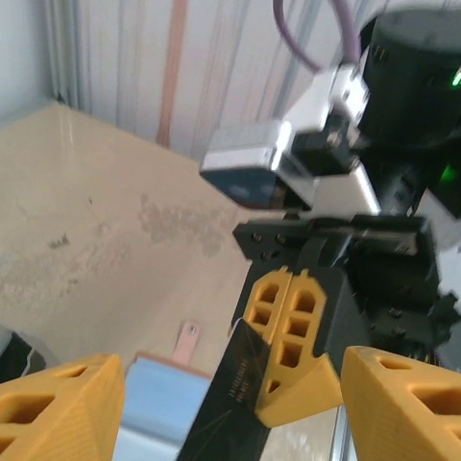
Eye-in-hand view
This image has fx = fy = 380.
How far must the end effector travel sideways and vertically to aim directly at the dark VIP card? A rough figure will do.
0 cm left / 6 cm down
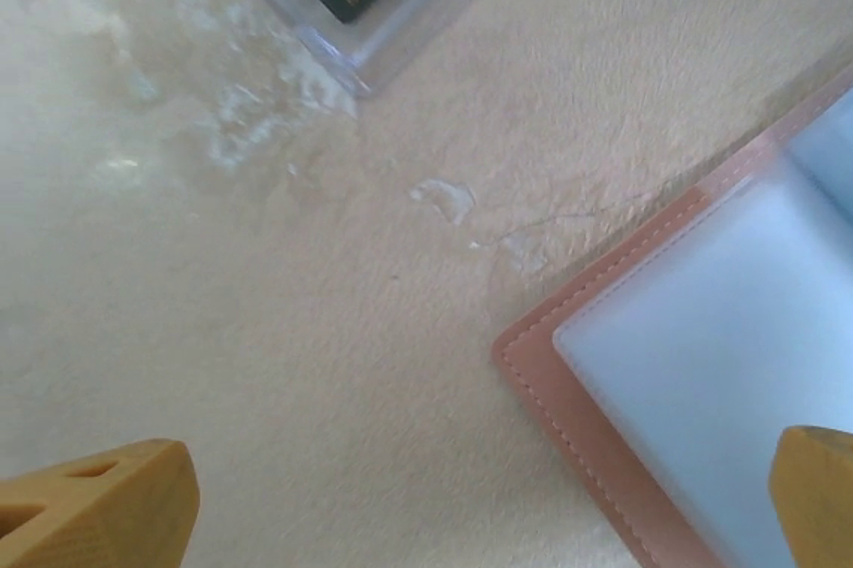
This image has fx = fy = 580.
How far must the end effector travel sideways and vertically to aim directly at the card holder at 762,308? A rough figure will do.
6 cm right / 1 cm up
